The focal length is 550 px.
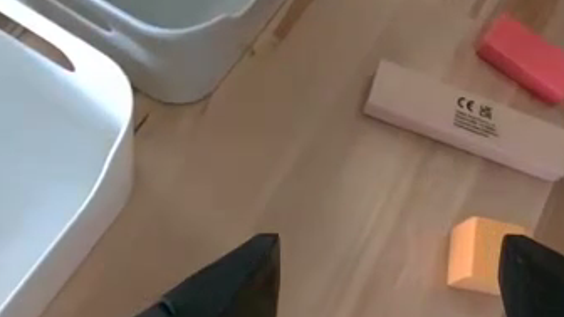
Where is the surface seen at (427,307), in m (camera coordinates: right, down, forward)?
(0.072, 0.075, 0.263)

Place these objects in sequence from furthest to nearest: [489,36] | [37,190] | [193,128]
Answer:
[489,36] > [193,128] > [37,190]

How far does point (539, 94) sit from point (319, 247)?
165 millimetres

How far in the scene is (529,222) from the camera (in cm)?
28.7

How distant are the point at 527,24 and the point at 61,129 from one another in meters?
0.28

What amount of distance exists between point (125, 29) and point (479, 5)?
22.5cm

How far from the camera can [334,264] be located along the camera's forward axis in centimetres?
26.6

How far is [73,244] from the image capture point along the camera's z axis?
8.81 inches

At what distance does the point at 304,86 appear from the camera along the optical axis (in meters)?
0.30

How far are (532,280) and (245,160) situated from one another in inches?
8.07

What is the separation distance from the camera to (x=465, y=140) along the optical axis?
11.54 inches

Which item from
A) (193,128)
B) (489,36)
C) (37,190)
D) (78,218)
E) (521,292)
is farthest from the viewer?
(489,36)

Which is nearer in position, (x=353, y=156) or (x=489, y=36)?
(x=353, y=156)

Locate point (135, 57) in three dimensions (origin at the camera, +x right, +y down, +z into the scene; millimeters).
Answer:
(-64, -44, 250)

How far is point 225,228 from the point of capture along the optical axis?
0.27 metres

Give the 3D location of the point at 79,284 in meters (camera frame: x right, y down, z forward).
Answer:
(-0.088, 0.056, 0.252)

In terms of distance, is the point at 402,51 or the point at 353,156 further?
the point at 402,51

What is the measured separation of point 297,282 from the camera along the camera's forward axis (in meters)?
0.26

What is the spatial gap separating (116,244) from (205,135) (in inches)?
2.67

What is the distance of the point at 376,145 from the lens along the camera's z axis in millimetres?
293

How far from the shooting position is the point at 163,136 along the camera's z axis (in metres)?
0.28

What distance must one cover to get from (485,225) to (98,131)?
0.629 feet

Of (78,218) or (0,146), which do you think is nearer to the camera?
(78,218)
